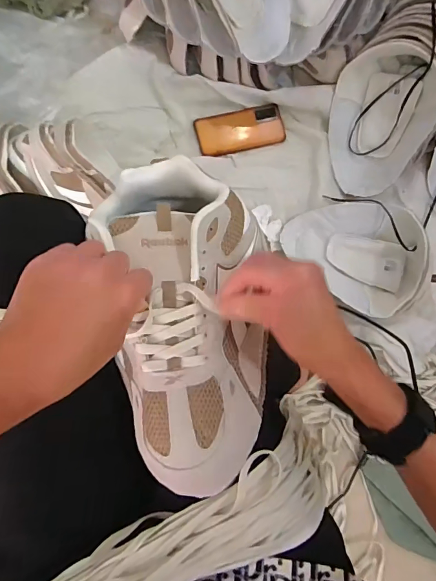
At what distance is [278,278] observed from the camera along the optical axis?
0.269m

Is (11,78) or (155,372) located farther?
(11,78)

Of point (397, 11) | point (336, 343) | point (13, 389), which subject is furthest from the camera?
point (397, 11)

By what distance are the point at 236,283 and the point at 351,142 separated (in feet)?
1.823

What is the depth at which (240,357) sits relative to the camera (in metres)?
0.341

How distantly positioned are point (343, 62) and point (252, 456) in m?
0.659

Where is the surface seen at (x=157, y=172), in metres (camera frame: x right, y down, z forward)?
(-0.051, -0.105, 0.343)

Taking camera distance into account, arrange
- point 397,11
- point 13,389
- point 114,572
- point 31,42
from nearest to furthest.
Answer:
point 13,389 < point 114,572 < point 397,11 < point 31,42

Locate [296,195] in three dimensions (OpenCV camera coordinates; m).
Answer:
(0.151, -0.182, 0.713)

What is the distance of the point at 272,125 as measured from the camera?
0.718 m

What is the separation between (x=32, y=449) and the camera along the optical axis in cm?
33.1

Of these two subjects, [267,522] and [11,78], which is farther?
[11,78]

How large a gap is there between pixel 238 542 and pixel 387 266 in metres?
0.534

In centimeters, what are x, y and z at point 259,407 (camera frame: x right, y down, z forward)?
(3.8, 9.8, 33.9)

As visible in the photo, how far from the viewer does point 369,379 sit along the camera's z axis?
0.273 meters

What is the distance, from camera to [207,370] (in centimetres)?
32.2

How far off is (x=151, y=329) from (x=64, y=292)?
93 millimetres

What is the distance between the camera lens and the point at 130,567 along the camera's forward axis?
0.314 meters

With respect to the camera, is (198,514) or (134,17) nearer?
(198,514)

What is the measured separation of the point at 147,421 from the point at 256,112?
2.015 feet

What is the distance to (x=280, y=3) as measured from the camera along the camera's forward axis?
591 mm

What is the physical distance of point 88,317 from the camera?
237 mm
